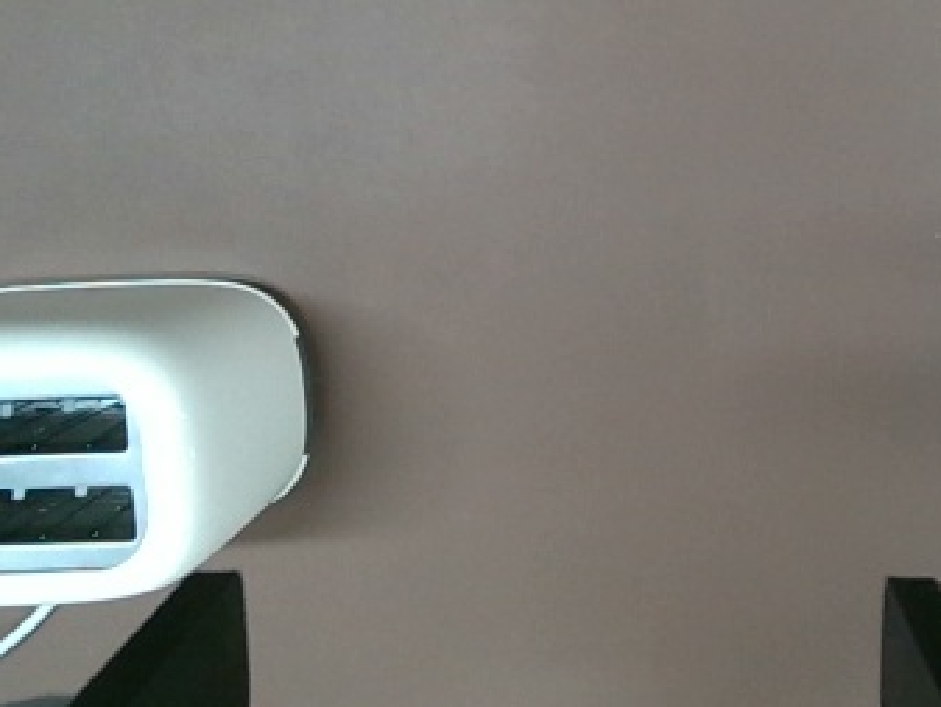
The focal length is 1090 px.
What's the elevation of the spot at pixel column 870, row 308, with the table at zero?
About 0.0 inches
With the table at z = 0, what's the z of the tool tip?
About 18.3 inches
